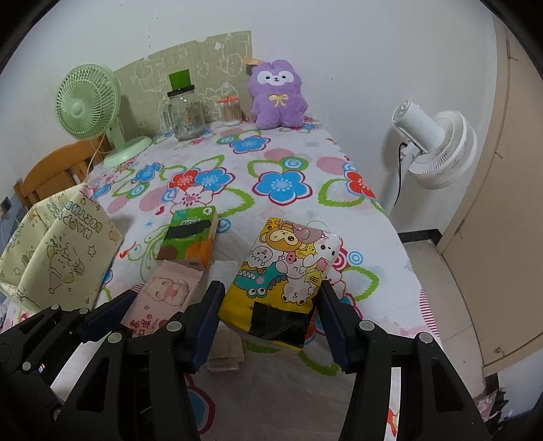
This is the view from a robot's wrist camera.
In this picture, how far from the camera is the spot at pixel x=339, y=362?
about 6.9 centimeters

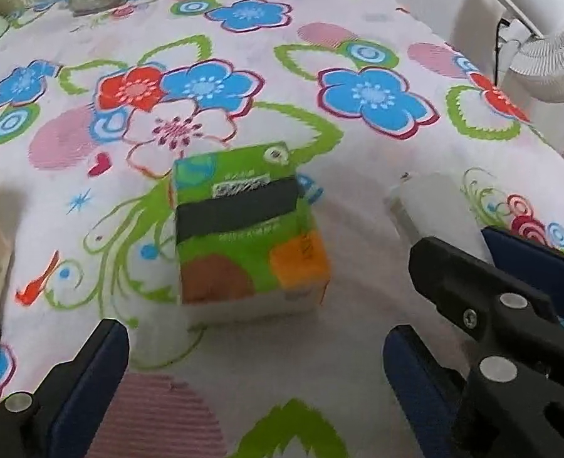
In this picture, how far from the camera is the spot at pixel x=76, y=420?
about 7.0 centimeters

